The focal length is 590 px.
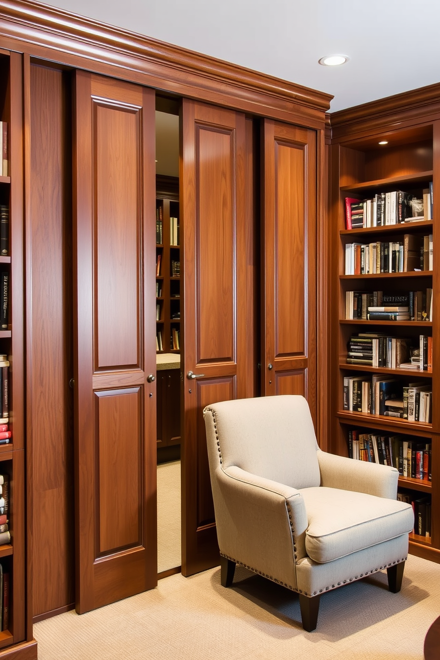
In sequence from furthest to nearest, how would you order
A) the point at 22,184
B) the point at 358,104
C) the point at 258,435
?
1. the point at 358,104
2. the point at 258,435
3. the point at 22,184

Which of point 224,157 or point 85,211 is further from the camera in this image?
point 224,157

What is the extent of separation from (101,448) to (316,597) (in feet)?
3.77

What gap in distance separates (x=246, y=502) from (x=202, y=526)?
596 millimetres

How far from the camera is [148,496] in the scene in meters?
2.90

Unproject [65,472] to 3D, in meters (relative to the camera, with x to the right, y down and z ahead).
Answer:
(-0.71, 0.65, 2.67)

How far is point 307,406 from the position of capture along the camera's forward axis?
10.9 ft

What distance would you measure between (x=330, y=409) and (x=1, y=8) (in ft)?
9.47

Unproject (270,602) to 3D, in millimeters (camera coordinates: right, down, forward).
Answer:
(240, 1292, 2751)

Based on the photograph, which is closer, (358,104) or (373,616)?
(373,616)

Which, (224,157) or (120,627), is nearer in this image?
(120,627)

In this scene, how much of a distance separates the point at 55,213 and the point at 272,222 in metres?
1.27

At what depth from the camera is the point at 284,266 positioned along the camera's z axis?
136 inches

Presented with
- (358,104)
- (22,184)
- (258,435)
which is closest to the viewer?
(22,184)

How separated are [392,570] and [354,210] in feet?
7.16

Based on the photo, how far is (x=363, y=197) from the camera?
4.04 m

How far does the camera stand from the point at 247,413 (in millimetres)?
2971

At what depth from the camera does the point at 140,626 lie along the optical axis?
2.54m

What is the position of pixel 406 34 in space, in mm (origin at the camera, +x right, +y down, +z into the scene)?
(838, -1329, 2674)

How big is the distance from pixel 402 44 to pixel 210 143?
1028mm

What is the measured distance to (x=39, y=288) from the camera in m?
2.58

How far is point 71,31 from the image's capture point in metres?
2.52

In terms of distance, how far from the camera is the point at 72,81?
2644mm
